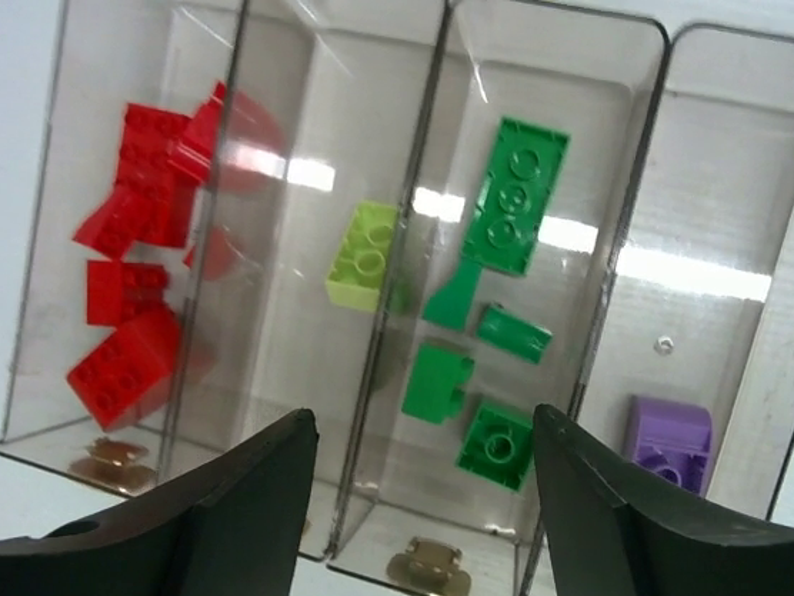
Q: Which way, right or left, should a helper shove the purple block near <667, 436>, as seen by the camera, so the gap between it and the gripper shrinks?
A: left
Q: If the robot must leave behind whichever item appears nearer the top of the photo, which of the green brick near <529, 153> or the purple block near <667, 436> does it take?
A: the purple block
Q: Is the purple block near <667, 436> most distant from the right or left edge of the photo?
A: left
